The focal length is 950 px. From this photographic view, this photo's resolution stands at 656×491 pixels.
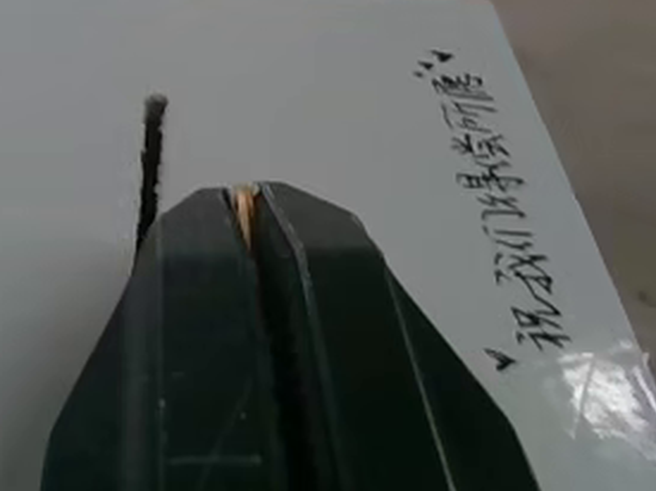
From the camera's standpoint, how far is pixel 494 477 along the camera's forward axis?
65mm

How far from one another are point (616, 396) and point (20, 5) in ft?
0.359

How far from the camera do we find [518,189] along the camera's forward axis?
0.146 metres

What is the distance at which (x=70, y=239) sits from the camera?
0.393ft

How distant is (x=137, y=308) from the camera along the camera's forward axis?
3.05 inches

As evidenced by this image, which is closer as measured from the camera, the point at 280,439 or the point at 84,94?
the point at 280,439

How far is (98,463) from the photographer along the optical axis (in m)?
0.063

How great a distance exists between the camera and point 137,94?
0.143m

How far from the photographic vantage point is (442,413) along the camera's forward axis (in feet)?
0.222

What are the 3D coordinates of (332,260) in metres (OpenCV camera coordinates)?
(0.000, 0.001, 0.078)

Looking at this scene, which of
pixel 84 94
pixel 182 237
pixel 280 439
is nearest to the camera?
pixel 280 439

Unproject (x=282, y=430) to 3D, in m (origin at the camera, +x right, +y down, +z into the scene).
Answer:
(-0.003, 0.013, 0.068)

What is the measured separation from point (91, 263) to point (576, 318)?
64 millimetres

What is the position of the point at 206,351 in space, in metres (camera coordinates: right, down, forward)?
(-0.009, 0.008, 0.068)

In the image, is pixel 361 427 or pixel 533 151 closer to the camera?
pixel 361 427

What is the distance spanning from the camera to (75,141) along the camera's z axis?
0.132 metres

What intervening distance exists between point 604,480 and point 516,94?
2.75 inches

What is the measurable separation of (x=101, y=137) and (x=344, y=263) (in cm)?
6.8

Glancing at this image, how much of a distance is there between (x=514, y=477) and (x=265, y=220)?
35 mm

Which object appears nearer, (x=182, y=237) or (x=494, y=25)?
(x=182, y=237)

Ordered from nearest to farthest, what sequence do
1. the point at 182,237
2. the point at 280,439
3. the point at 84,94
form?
1. the point at 280,439
2. the point at 182,237
3. the point at 84,94

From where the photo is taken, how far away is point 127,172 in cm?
13.0
